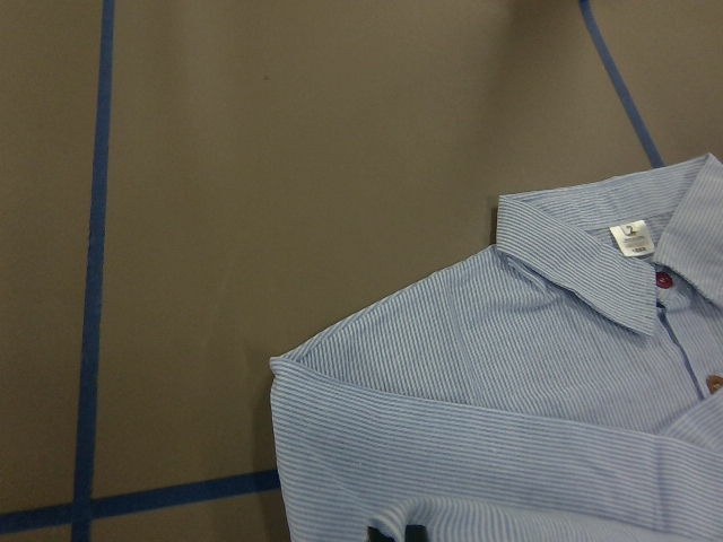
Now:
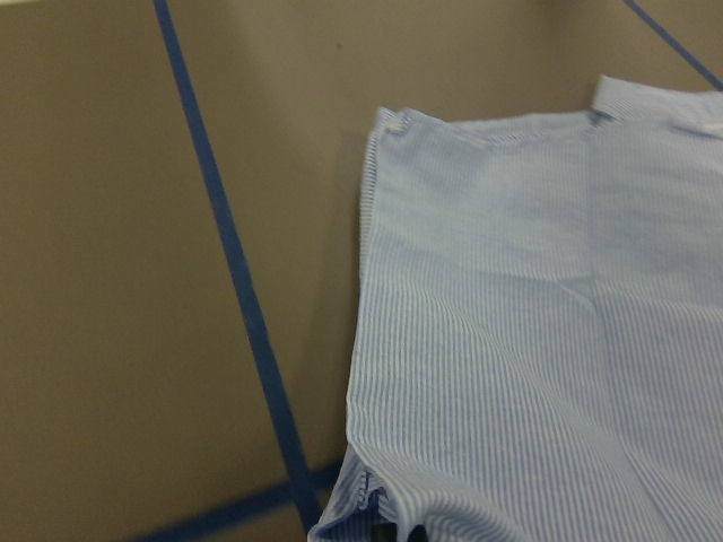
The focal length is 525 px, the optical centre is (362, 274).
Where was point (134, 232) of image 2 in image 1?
[12, 219]
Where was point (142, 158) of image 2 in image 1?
[40, 145]
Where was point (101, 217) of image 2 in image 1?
out of view
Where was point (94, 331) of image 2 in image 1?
out of view
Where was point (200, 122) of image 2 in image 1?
[102, 114]
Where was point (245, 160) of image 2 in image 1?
[129, 162]
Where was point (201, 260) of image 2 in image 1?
[60, 257]
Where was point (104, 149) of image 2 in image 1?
[10, 131]
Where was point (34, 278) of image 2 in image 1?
out of view
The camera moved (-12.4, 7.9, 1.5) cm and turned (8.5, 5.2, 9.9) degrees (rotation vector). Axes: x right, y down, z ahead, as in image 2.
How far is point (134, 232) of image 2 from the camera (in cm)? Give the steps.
Same point in image 1: (12, 219)
Lens distortion: small
Without the rotation = (12, 219) rotated by (-8.5, -5.2, -9.9) degrees = (-61, 365)
Parallax in x = -61 - 134 = -195 px
Pixels from centre = -61 - 362 = -423 px
Depth = (focal length * move right - pixels from centre * move ahead) / parallax = (525 * (-12.4) - (-423) * 1.5) / (-195) = (-6510 - (-634.5)) / (-195) = -5875.5 / (-195) = 30.1 cm
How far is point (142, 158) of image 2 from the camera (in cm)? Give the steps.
Same point in image 1: (40, 145)
Lens distortion: small
Without the rotation = (40, 145) rotated by (-8.5, -5.2, -9.9) degrees = (-35, 283)
Parallax in x = -35 - 142 = -177 px
Pixels from centre = -35 - 362 = -397 px
Depth = (focal length * move right - pixels from centre * move ahead) / parallax = (525 * (-12.4) - (-397) * 1.5) / (-177) = (-6510 - (-595.5)) / (-177) = -5914.5 / (-177) = 33.4 cm
